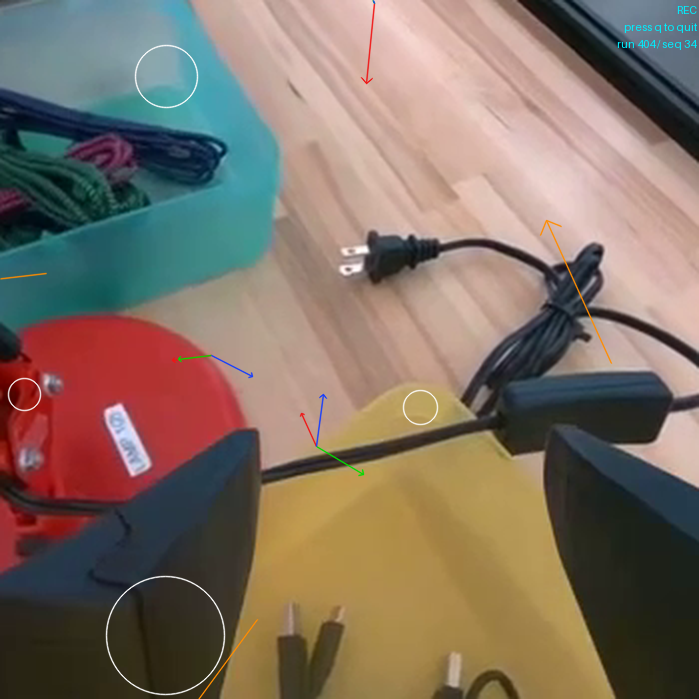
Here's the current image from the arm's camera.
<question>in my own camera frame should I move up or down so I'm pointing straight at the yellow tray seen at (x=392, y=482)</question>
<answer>down</answer>
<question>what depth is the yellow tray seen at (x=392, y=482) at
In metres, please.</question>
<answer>0.282</answer>
